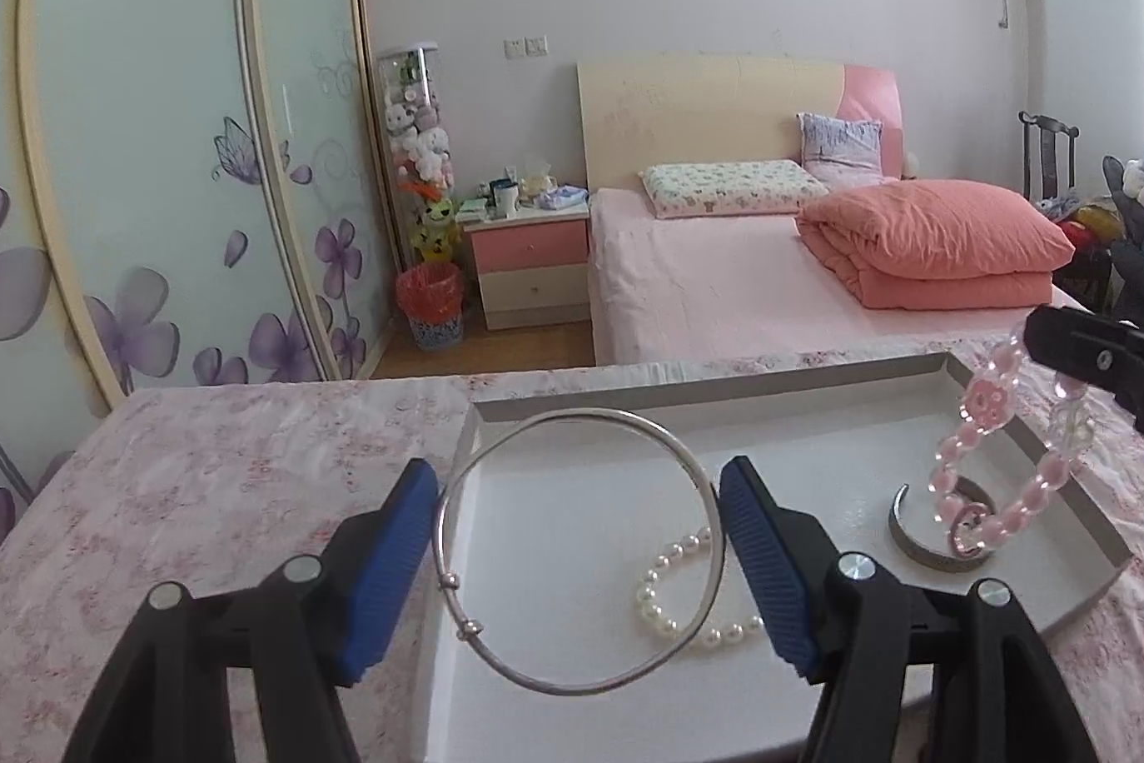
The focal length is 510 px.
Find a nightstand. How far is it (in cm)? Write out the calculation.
Location: (529, 256)
Edge pixels: (524, 207), (536, 325)
Size in the image = sqrt((536 - 524)**2 + (325 - 207)**2) = 119 px
True size ~ 47.4 cm
Depth = focal length * true size / size in the image = 510 * 47.4 / 119 = 203.1 cm
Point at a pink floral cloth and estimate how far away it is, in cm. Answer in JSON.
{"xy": [201, 490], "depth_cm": 27.8}
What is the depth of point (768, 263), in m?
1.334
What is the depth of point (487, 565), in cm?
23.0
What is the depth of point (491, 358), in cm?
188.6
